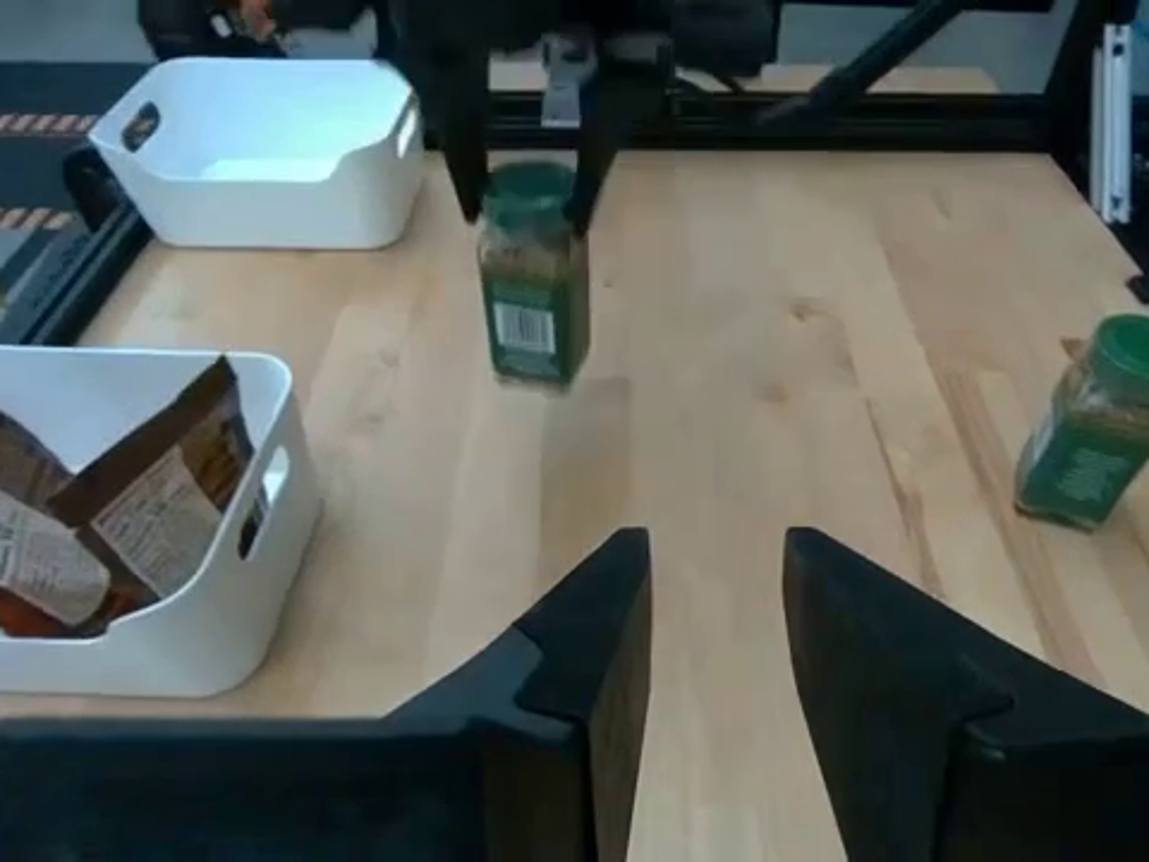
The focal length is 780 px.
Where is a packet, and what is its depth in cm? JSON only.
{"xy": [144, 504], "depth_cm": 27.7}
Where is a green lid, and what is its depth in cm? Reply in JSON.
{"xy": [1145, 355], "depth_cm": 33.5}
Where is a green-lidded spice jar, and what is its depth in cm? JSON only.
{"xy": [1102, 432], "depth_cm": 35.3}
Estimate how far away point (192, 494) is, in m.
0.300
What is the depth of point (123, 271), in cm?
53.0
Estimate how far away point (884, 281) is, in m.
0.546
